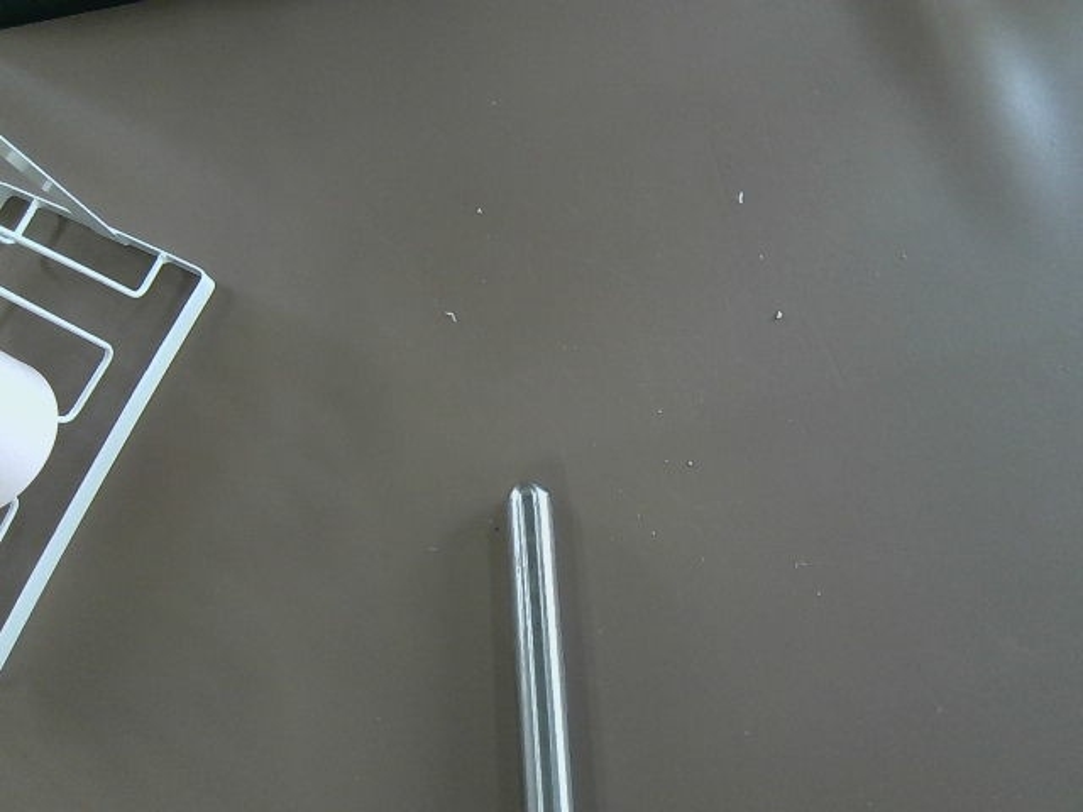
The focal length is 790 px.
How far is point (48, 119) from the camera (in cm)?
44.2
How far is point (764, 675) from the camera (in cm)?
38.7
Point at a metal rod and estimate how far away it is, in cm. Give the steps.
Location: (538, 655)
Opposite edges: (516, 649), (561, 647)
Size in pixels = sqrt((561 - 516)^2 + (649 - 647)^2) = 45 px
Physical size ≈ 2.2 cm
Depth = focal length * physical size / size in pixels = 790 * 2.2 / 45 = 38.6 cm
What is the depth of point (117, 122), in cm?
44.3
